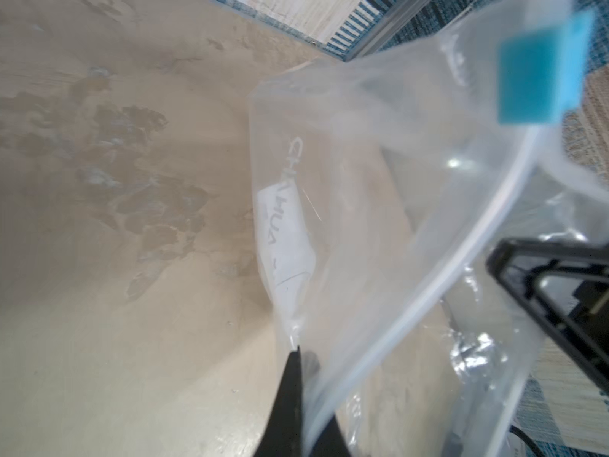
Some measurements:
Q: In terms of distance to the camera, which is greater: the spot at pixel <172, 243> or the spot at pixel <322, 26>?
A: It's the spot at pixel <322, 26>.
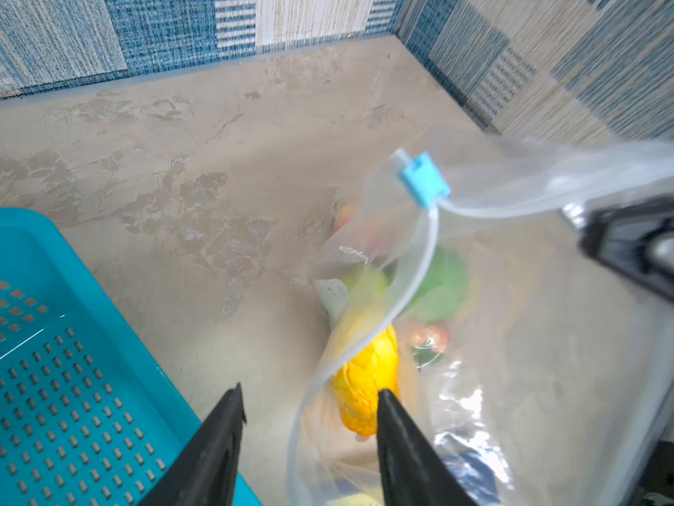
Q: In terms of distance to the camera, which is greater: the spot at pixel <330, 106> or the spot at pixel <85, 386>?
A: It's the spot at pixel <330, 106>.
